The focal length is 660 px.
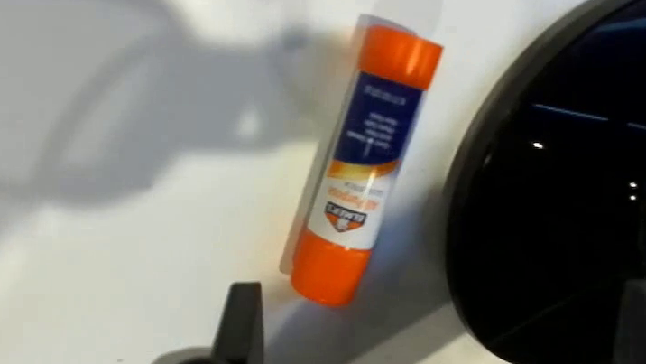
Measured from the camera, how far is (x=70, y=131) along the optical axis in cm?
21.8

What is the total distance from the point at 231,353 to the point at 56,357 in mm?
148

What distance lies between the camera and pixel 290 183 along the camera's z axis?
258mm

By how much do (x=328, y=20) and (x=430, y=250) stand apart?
0.12 metres

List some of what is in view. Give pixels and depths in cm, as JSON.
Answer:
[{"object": "paper glue stick", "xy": [358, 165], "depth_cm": 24.1}]

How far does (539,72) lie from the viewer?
27.5 centimetres

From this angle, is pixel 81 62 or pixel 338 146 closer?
pixel 81 62

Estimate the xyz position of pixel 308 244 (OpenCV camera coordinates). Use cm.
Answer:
(-0.6, 2.4, 25.4)

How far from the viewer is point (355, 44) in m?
0.25

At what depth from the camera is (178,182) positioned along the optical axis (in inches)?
9.42

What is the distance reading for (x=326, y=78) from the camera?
0.25 meters

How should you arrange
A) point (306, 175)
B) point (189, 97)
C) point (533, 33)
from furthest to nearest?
1. point (533, 33)
2. point (306, 175)
3. point (189, 97)

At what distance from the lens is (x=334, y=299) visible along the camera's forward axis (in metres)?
0.25

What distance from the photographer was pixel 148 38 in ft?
0.71

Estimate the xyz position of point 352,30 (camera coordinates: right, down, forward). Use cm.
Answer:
(1.1, -5.5, 24.7)

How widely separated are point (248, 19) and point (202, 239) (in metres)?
0.08

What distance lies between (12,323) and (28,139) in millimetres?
68
